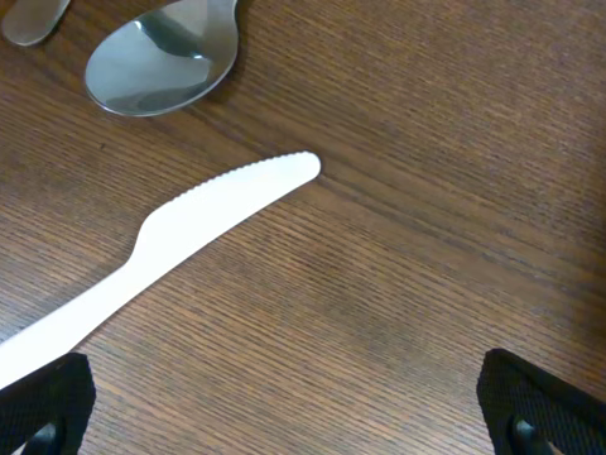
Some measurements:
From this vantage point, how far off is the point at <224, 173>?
6.4 in

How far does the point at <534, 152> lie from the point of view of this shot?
6.5 in

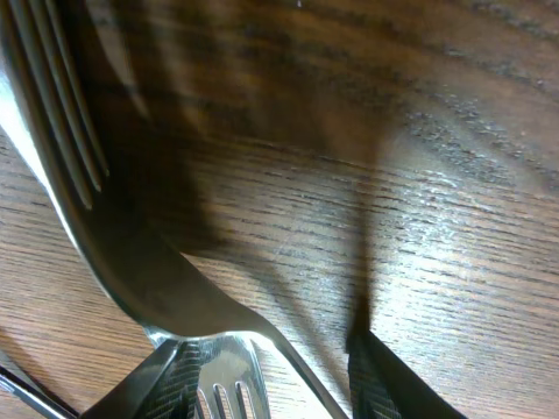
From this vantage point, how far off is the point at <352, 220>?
3.0 in

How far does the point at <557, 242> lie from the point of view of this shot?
3.0 in

